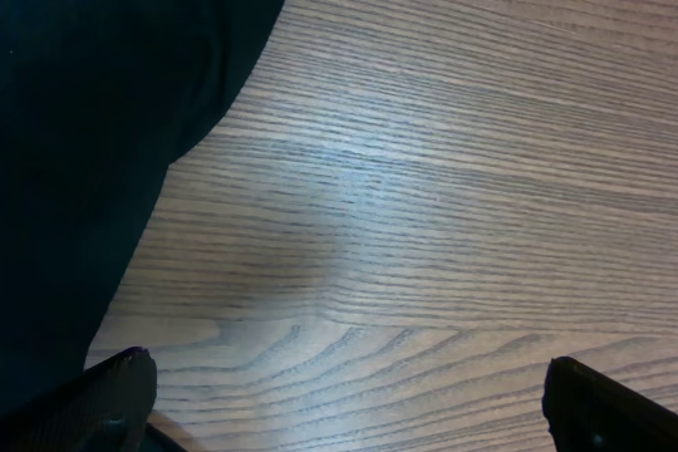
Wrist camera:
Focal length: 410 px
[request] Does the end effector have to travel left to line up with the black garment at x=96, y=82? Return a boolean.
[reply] true
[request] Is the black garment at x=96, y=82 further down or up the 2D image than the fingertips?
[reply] Up.
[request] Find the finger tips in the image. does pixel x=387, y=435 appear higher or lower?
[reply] Lower.
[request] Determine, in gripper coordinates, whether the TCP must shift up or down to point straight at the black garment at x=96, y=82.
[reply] Up.
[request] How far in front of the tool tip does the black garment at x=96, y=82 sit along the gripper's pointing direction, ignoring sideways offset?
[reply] Approx. 9.8 centimetres.
